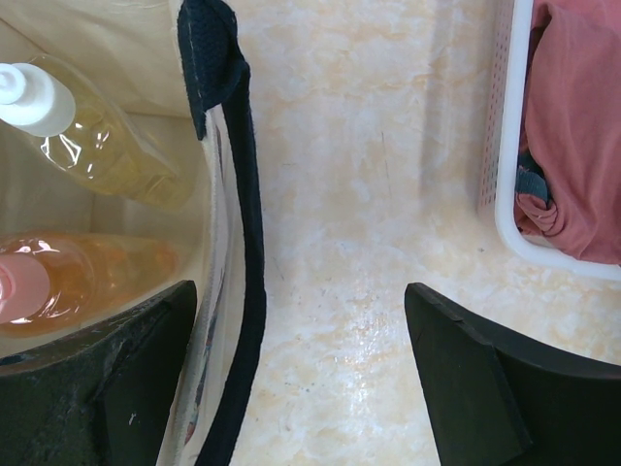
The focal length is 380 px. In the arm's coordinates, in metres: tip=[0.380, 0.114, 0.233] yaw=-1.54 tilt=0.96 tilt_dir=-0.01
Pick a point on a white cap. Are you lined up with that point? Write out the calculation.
White cap: pixel (37, 104)
Spot straight below the gripper: (287, 277)
Error right in the picture: about -0.122 m
Error up in the picture: about 0.082 m
Picture right, in the arm's axes = (cos(yaw), sin(yaw)) = (cos(-1.54), sin(-1.54)) = (0.031, -1.000)
Picture up, in the arm's axes = (-sin(yaw), cos(yaw)) = (1.000, 0.031)
Move = error right * picture right + error up * picture up = -0.122 * (0.031, -1.000) + 0.082 * (1.000, 0.031) = (0.078, 0.125) m
New position = tip + move = (0.380, 0.114) + (0.078, 0.125) = (0.458, 0.239) m
Distance to move = sqrt(0.078^2 + 0.125^2) = 0.147 m
Lined up (within 0.02 m)? 0.147 >= 0.02, so no
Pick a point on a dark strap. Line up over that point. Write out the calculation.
Dark strap: pixel (216, 70)
Spot straight below the gripper: (287, 277)
Error right in the picture: about -0.029 m
Error up in the picture: about 0.067 m
Picture right, in the arm's axes = (cos(yaw), sin(yaw)) = (cos(-1.54), sin(-1.54)) = (0.031, -1.000)
Picture up, in the arm's axes = (-sin(yaw), cos(yaw)) = (1.000, 0.031)
Move = error right * picture right + error up * picture up = -0.029 * (0.031, -1.000) + 0.067 * (1.000, 0.031) = (0.066, 0.031) m
New position = tip + move = (0.380, 0.114) + (0.066, 0.031) = (0.446, 0.145) m
Distance to move = sqrt(0.066^2 + 0.031^2) = 0.073 m
Lined up to begin with (within 0.02 m)? 0.073 >= 0.02, so no
